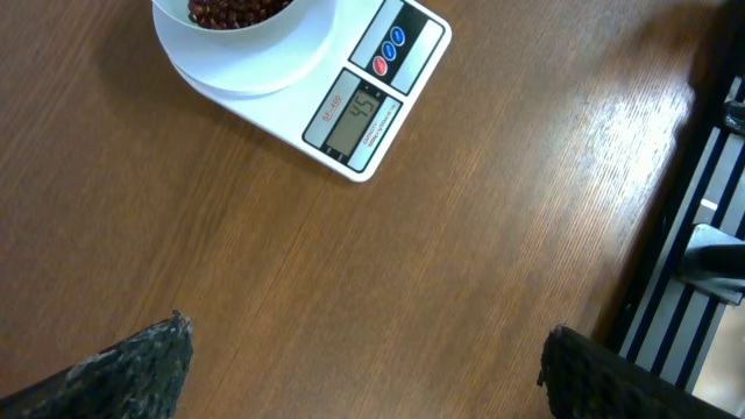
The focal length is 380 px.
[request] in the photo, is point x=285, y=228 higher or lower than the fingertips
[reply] In the photo, point x=285, y=228 appears higher than the fingertips.
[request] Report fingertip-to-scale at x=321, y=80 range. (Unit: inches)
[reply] It's 9.7 inches.
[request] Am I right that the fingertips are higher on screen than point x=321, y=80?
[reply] No.
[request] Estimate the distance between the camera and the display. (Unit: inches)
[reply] Maybe 11.8 inches.
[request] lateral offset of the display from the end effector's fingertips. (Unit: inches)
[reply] Looks like 0.3 inches left.
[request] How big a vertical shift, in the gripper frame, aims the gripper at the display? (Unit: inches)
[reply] Shift 0.6 inches up to line up.
